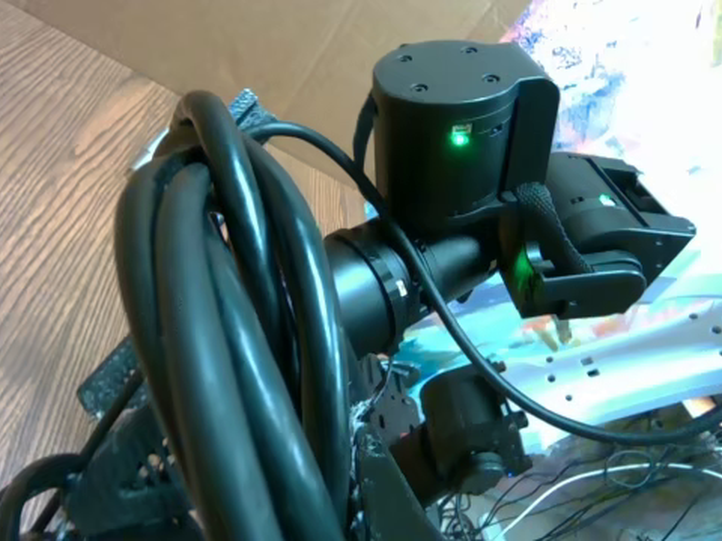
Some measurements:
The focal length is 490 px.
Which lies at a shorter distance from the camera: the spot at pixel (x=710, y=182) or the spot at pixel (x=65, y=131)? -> spot at pixel (x=65, y=131)
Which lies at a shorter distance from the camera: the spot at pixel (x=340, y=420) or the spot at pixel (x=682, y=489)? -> spot at pixel (x=340, y=420)
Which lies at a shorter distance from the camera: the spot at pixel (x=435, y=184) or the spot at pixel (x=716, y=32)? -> spot at pixel (x=435, y=184)
